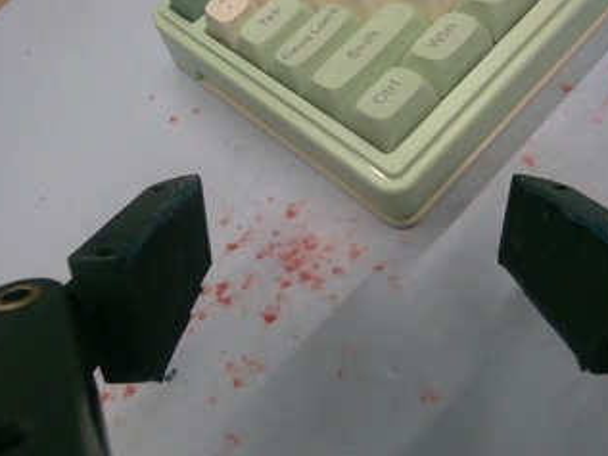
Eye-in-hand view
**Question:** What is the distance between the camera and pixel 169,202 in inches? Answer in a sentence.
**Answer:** It's about 3.6 inches away.

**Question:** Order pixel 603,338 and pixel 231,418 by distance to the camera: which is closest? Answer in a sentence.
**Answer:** I'd say pixel 603,338.

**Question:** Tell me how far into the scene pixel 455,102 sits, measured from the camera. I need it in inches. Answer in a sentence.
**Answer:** The depth is 4.4 inches.

